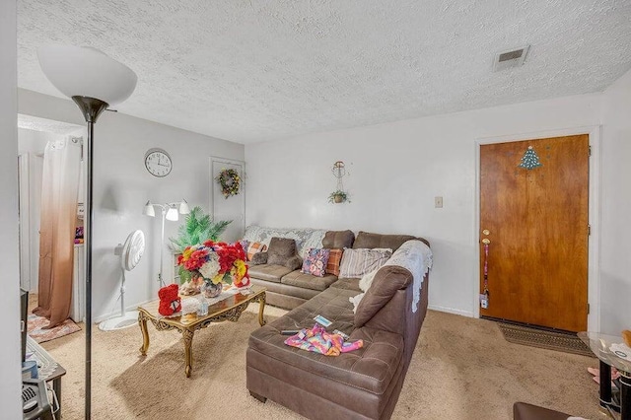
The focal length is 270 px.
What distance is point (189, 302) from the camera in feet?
7.68

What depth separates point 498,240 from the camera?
10.0 ft

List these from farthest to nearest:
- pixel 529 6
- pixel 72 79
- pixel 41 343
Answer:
pixel 41 343 → pixel 529 6 → pixel 72 79

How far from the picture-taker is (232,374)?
2109 millimetres

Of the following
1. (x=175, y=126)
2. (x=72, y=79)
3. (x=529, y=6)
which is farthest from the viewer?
(x=175, y=126)

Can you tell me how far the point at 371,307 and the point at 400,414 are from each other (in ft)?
2.23

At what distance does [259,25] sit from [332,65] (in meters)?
0.67

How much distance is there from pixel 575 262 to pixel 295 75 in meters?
3.34

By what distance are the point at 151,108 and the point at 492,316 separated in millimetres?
4656

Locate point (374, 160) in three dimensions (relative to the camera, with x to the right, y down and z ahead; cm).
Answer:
(83, -70, 375)

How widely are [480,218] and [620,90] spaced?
1571 millimetres

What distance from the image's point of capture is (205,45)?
1858 millimetres

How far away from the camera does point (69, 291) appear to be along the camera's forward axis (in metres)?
3.01

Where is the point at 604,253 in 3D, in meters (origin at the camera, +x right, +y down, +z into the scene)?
(2.79, 0.42, 2.56)

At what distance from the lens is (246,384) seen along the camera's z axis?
186 cm

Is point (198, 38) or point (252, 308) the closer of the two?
point (198, 38)

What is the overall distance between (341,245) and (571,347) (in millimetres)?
2453

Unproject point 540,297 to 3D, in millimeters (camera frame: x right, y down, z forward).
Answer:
(2436, 944, 2867)

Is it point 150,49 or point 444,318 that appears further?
point 444,318

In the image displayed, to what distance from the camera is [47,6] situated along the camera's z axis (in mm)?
1487

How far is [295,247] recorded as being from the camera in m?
3.86

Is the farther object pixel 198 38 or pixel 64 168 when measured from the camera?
pixel 64 168

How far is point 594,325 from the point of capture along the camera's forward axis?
8.64 feet
